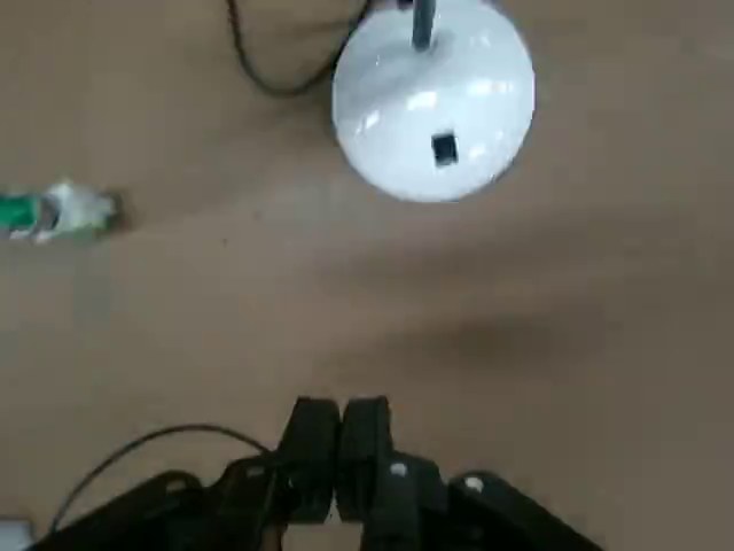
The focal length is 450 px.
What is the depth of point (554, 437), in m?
0.347
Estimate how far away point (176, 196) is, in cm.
34.2
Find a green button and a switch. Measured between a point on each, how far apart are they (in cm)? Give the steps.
Green button: at (16, 211), depth: about 27.3 cm
Switch: at (443, 148), depth: about 29.4 cm
Difference in the image plane: about 27.2 cm
Depth difference = 29.4 - 27.3 = 2.1 cm
Straight-line distance = sqrt(difference in the image plane^2 + depth difference^2) = sqrt(27.2^2 + 2.1^2) = 27.3 cm
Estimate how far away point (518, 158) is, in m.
0.313
